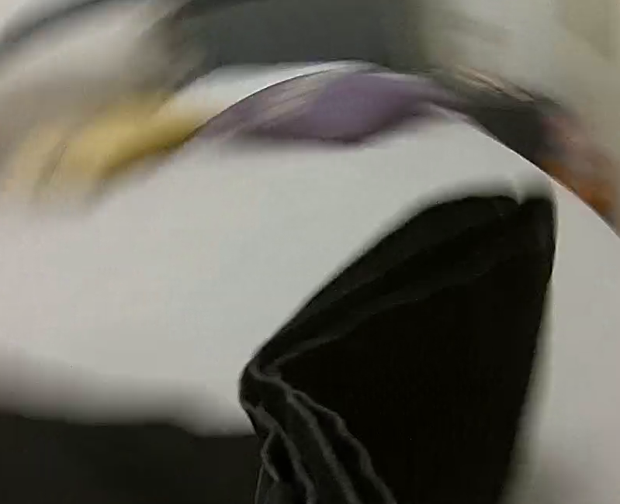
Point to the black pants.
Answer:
(417, 362)

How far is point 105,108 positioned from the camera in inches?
65.39

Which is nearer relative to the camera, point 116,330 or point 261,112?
point 116,330

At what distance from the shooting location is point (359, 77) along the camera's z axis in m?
1.050

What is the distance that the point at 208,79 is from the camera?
216.2cm

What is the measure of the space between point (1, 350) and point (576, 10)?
239.3cm

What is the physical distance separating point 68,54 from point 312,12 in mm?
1081

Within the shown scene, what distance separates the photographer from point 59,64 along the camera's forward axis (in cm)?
157.9

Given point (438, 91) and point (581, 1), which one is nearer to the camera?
point (438, 91)

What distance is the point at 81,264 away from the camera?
2.283 feet

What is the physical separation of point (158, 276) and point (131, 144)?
656 millimetres

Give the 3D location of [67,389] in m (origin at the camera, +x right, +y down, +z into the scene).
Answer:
(-0.229, 0.122, 0.393)

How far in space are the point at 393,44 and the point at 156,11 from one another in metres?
1.100

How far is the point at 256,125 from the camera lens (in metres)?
1.083

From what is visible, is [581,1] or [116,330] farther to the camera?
[581,1]

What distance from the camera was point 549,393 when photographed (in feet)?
0.932

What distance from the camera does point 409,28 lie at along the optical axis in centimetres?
205.9

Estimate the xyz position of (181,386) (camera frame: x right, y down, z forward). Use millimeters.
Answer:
(-105, 107, 366)
